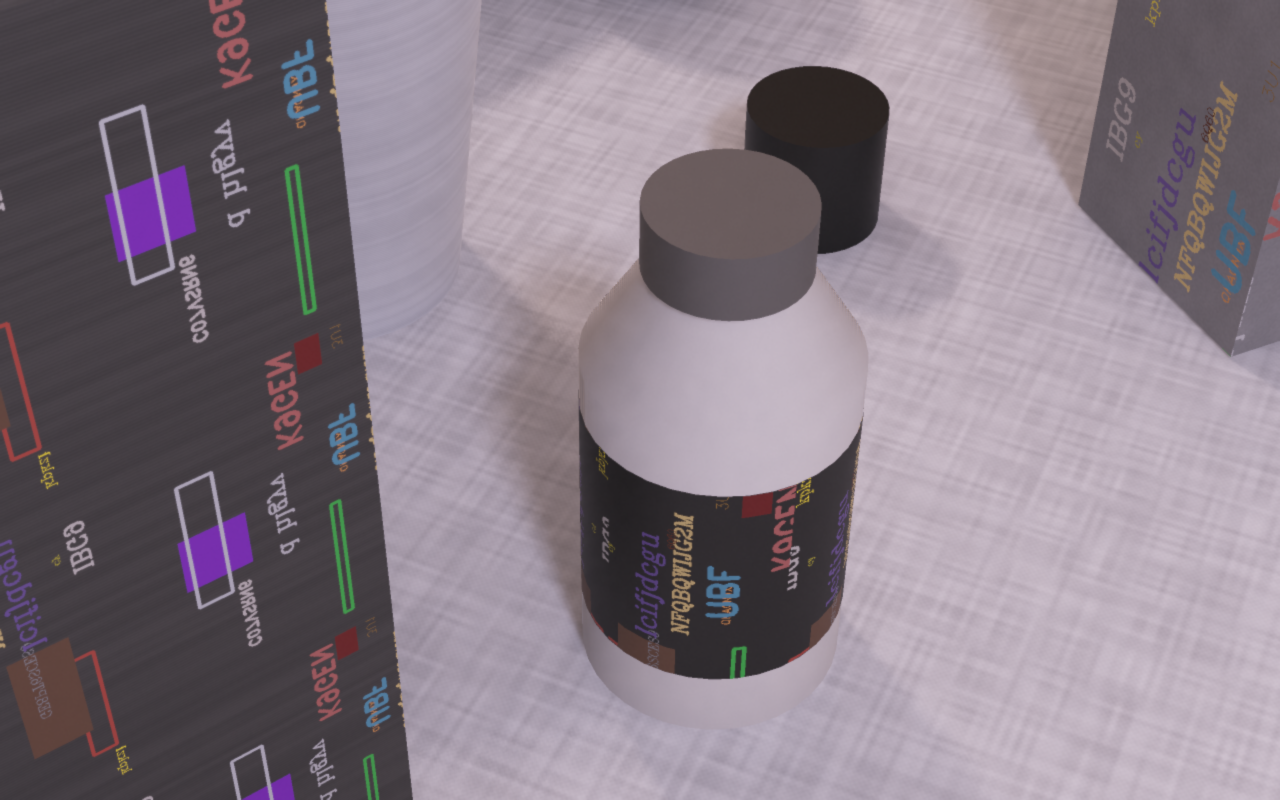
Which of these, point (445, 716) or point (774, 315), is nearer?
point (774, 315)

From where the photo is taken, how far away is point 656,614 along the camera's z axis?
14.74 inches

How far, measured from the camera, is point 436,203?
0.459 meters

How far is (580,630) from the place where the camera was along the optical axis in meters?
0.411

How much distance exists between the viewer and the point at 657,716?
1.293 ft

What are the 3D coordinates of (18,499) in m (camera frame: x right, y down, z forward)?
(-0.082, 0.013, 0.272)

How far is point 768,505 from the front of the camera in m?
0.353

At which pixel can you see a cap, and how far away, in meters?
(826, 142), 0.479 meters

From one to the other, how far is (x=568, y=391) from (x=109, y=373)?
0.657ft

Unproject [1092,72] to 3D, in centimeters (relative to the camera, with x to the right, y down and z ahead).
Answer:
(12.3, -8.9, 55.9)

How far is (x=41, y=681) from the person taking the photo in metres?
0.294

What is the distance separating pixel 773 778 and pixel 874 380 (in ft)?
0.376

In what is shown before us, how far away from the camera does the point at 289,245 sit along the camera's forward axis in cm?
27.6

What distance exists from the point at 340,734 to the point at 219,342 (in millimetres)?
92

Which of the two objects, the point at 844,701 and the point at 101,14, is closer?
the point at 101,14

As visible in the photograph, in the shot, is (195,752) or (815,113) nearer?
(195,752)

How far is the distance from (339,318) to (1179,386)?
0.791 ft

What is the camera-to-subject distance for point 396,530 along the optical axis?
1.413 feet
